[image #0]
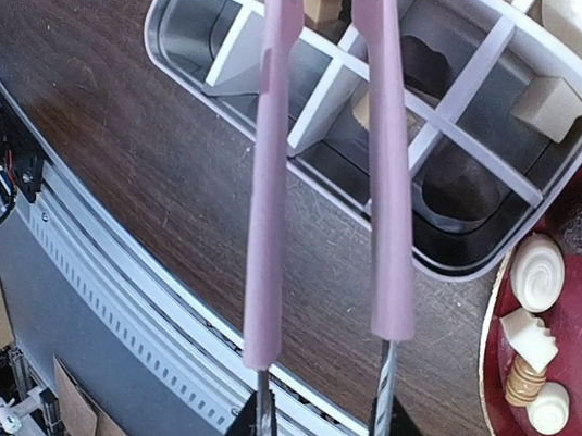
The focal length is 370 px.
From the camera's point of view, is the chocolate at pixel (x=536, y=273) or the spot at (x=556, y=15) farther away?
chocolate at pixel (x=536, y=273)
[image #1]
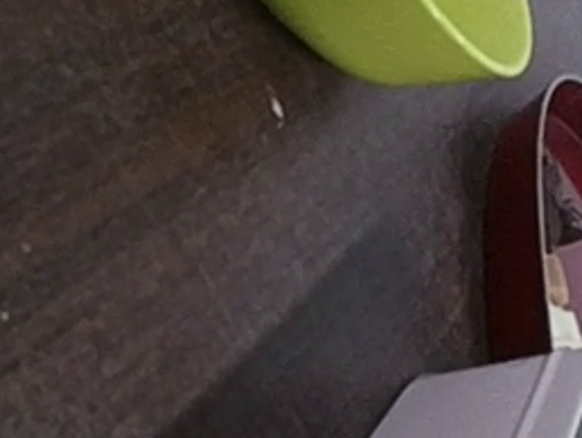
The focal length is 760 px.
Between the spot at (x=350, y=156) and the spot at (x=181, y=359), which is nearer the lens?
spot at (x=181, y=359)
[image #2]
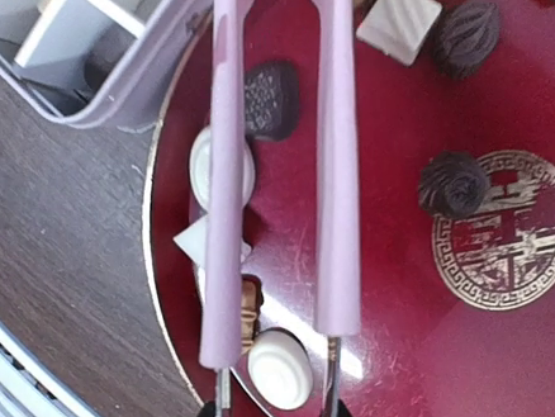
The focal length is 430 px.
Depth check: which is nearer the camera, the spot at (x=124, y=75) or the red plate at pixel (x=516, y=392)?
spot at (x=124, y=75)
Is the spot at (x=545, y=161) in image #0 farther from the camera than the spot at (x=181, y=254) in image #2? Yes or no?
No.
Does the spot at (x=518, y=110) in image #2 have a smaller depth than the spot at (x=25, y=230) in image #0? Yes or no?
Yes.
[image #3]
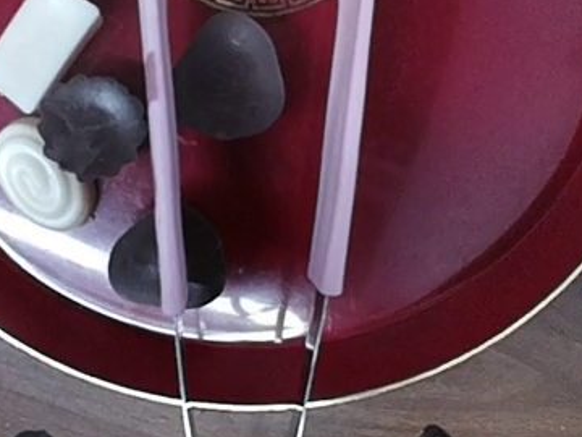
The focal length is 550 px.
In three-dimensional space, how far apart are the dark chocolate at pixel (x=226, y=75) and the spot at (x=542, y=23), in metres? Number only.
0.112
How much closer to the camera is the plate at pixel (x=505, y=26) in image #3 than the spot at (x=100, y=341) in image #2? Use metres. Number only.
0.041
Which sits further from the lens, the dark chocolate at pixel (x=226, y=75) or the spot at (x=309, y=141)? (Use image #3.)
spot at (x=309, y=141)
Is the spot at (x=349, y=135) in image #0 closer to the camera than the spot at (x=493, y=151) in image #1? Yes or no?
Yes.
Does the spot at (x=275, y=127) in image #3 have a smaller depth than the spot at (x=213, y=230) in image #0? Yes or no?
Yes.
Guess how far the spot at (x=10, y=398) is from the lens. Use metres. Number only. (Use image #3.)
0.179
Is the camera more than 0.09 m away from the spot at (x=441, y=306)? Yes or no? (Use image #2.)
Yes.
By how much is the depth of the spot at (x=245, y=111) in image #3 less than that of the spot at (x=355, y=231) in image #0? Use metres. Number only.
0.052
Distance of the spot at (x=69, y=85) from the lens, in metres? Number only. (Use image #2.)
0.170
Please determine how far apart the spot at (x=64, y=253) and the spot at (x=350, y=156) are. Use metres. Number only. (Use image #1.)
0.109
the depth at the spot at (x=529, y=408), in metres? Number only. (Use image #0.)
0.163
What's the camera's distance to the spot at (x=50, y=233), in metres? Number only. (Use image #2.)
0.205
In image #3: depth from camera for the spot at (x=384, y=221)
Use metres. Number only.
0.176
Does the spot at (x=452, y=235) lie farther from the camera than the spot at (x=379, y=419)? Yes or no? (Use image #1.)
Yes.
